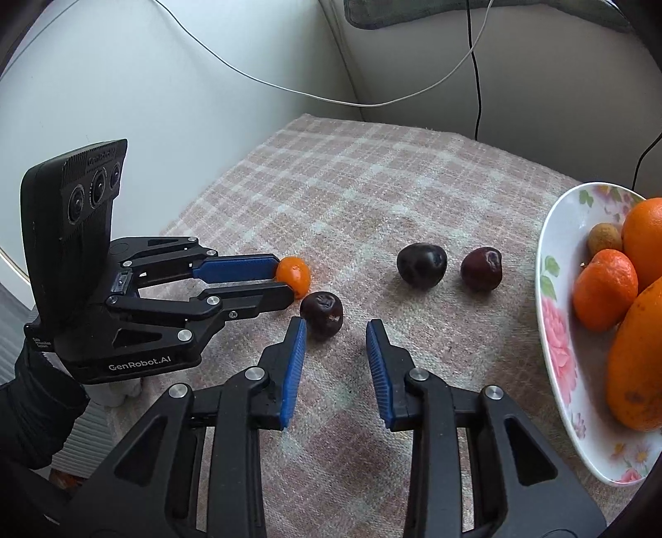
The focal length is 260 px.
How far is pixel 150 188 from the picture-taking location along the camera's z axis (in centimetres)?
25.8

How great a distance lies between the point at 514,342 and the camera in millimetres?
100

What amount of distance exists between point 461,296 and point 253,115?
0.353m

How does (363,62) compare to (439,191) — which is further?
(363,62)

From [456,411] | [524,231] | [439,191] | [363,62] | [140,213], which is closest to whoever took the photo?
[456,411]

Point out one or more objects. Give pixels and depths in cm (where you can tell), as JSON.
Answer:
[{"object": "kumquat", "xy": [296, 275], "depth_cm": 15.5}, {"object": "dark plum", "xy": [322, 314], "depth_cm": 12.8}, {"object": "flowered bowl", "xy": [552, 331]}]

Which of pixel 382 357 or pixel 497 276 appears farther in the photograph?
pixel 497 276

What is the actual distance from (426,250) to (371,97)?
40.3cm

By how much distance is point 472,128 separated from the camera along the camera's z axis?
28.6 centimetres

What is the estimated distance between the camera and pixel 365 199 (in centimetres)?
19.4

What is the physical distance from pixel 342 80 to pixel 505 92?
0.293 m

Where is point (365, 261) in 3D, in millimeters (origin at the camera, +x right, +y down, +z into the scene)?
(21, 0, 160)

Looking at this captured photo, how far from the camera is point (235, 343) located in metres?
0.152

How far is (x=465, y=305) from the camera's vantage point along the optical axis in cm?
12.2

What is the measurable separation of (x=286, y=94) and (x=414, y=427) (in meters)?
0.424

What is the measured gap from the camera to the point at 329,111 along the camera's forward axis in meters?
0.402

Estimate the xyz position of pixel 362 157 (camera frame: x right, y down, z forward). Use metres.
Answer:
(0.028, -0.100, 0.230)

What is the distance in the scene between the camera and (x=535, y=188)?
146mm
